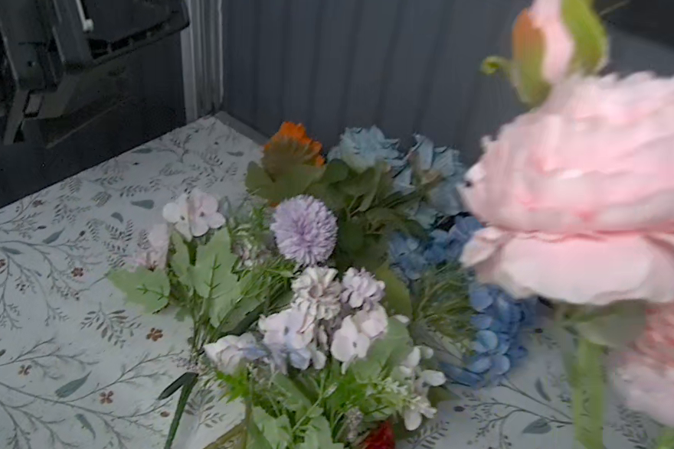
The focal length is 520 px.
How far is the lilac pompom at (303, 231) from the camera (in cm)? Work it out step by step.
Physical size ≈ 5.6 cm
Endpoints: (276, 241), (335, 220)
Apparent size = √((335 − 276)² + (241 − 220)²) = 63 px
Depth = focal length × physical size ÷ apparent size = 520 × 5.6 ÷ 63 = 46.2 cm
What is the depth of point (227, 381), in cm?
41.1
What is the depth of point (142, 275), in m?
0.517
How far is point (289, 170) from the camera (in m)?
0.615
